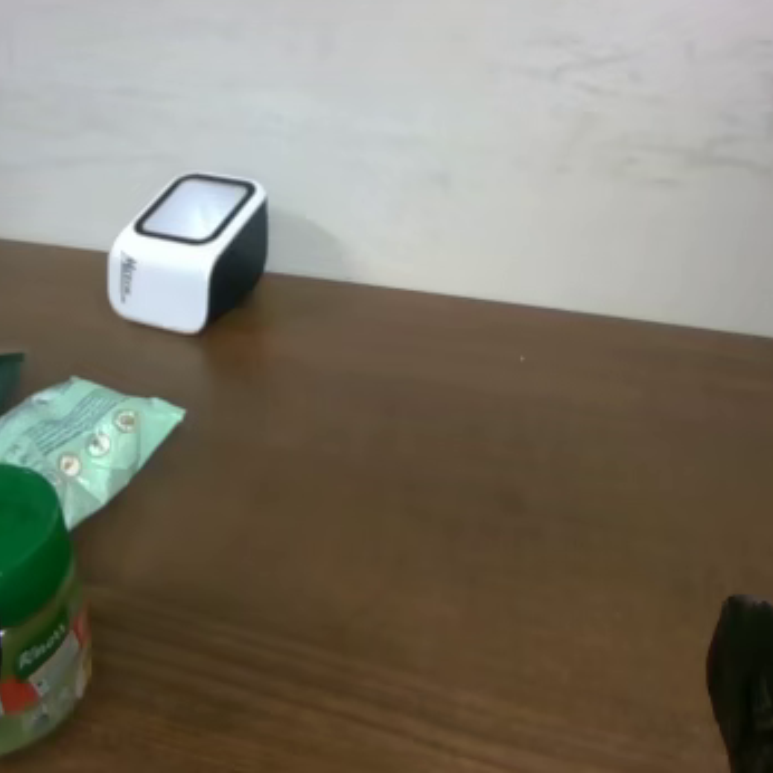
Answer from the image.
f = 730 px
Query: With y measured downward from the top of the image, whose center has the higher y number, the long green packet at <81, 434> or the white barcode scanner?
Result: the long green packet
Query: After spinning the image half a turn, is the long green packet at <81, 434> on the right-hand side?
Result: yes
